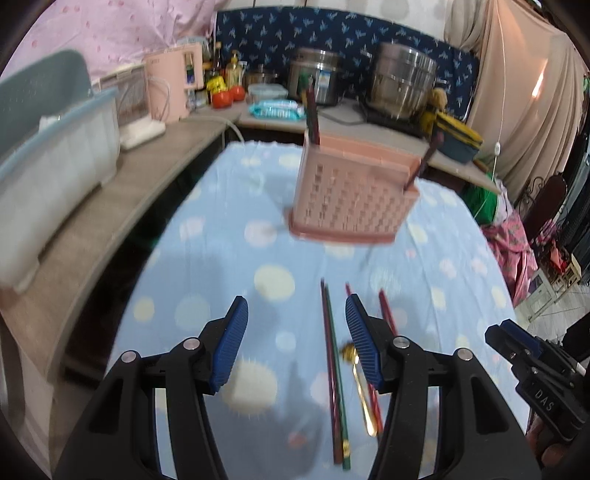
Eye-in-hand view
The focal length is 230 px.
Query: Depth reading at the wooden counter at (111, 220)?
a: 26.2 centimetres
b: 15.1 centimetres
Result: a
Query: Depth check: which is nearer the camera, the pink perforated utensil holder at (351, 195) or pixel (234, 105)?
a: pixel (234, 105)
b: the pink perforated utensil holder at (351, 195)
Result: b
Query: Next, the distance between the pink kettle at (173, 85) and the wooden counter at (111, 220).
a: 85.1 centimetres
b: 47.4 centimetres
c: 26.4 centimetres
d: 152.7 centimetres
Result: b
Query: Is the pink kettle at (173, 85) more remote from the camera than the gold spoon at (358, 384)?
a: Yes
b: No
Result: a
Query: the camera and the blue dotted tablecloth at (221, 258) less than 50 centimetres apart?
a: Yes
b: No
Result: a
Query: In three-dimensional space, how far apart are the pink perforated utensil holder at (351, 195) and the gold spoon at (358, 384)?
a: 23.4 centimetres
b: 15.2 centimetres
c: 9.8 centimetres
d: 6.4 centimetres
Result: a
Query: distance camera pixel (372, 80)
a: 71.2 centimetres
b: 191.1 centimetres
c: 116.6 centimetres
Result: a
